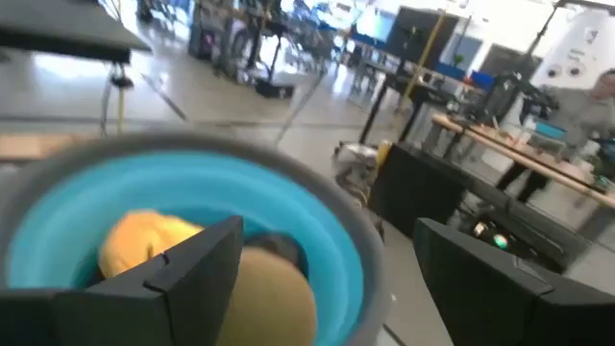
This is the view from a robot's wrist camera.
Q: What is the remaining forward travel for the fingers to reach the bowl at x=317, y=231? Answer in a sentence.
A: The forward distance from the fingertips along the approach axis to the bowl at x=317, y=231 is 0.102 meters.
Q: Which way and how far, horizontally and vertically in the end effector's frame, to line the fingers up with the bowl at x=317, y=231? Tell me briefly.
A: Move 0.001 meters to the left and 0.061 meters down.
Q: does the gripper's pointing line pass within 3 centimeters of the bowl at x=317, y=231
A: Nope.
